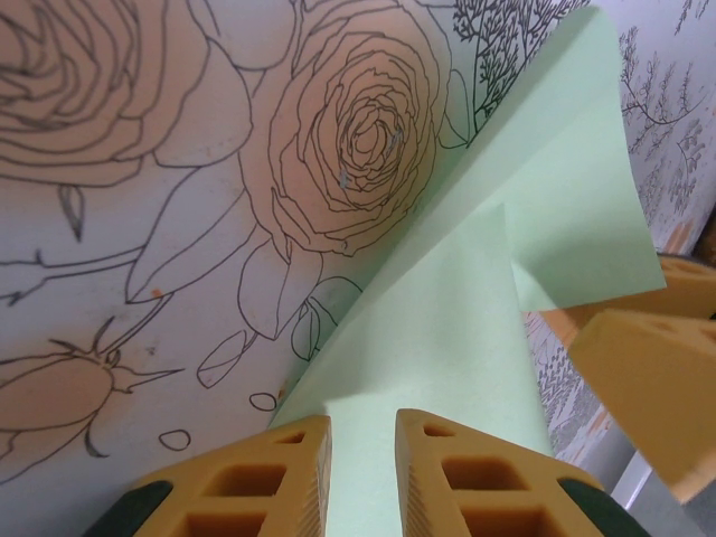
Seen from the wrist camera, the curled green sheet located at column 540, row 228 is offset from the fingertips by 4.6 centimeters to the right.
In the camera picture, the vertical way to aim at the curled green sheet is up.
From the lens, the curled green sheet is about 11.4 centimeters away.
